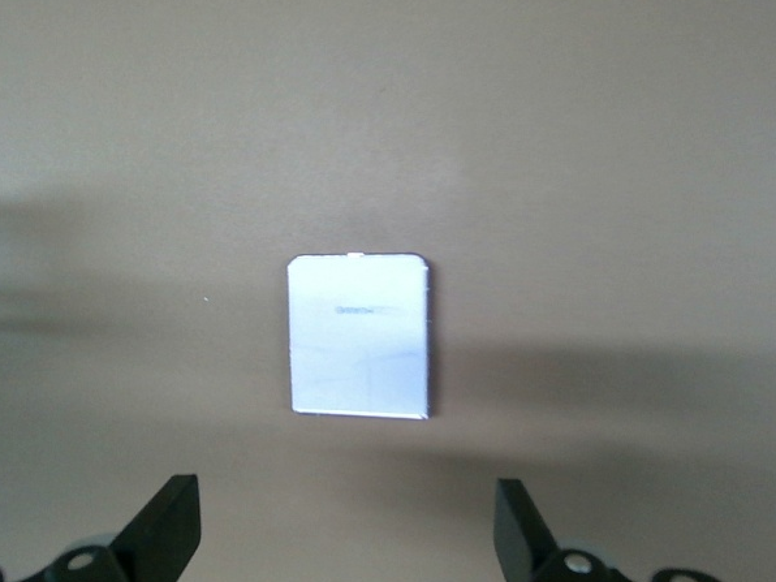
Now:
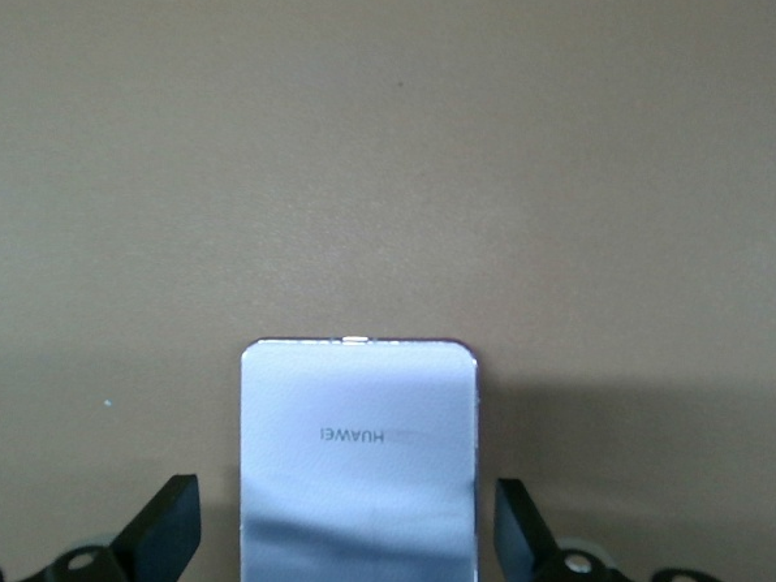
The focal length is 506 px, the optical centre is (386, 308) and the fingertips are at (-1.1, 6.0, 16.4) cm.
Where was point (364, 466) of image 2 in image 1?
[362, 328]
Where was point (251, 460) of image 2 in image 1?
[296, 326]
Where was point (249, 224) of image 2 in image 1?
[288, 184]
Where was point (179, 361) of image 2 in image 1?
[248, 272]
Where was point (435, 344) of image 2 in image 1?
[402, 255]
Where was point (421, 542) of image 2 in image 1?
[395, 371]
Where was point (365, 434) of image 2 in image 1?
[362, 309]
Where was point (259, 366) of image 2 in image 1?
[298, 270]
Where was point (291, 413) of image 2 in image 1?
[318, 298]
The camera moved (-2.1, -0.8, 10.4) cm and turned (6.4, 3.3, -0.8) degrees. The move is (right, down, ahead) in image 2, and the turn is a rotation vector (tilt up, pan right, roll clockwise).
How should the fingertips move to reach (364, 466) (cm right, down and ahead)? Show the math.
Match in image 1: (362, 328)
Lens distortion: small
Corrected for the turn = (362, 328) rotated by (-6.4, -3.3, 0.8) degrees = (332, 385)
Disparity in y = 385 − 466 = -81 px
Pixels from centre = 385 − 308 = 77 px
Depth = (focal length × move down − pixels from centre × move ahead) / disparity = (506 × (-0.8) − 77 × 10.4) / (-81) = (-404.8 − 800.8) / (-81) = -1205.6 / (-81) = 14.9 cm
Right of the camera = (x − centre x) × depth / focal length = (364 − 386) × 14.9 / 506 = -0.6 cm
Down from the camera = (y − centre y) × depth / focal length = (466 − 308) × 14.9 / 506 = 4.7 cm
From the fingertips = (right, down, depth) − fingertips = (-0.6, 4.7, 14.9) − (-1.1, 6.0, 16.4) = (0.5, -1.3, -1.5) cm
Would closing now pinch that exact spot? maybe
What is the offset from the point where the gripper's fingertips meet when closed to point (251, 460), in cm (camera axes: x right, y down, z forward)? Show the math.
Match in image 1: (296, 326)
Lens distortion: small
Corrected for the turn = (296, 326) rotated by (-6.4, -3.3, 0.8) degrees = (264, 382)
Disparity in y = 382 − 460 = -78 px
Pixels from centre = 382 − 308 = 74 px
Depth = (focal length × move down − pixels from centre × move ahead) / disparity = (506 × (-0.8) − 74 × 10.4) / (-78) = (-404.8 − 769.6) / (-78) = -1174.4 / (-78) = 15.1 cm
Right of the camera = (x − centre x) × depth / focal length = (251 − 386) × 15.1 / 506 = -4.0 cm
Down from the camera = (y − centre y) × depth / focal length = (460 − 308) × 15.1 / 506 = 4.5 cm
From the fingertips = (right, down, depth) − fingertips = (-4.0, 4.5, 15.1) − (-1.1, 6.0, 16.4) = (-2.9, -1.5, -1.3) cm
Would closing now pinch that exact spot? maybe
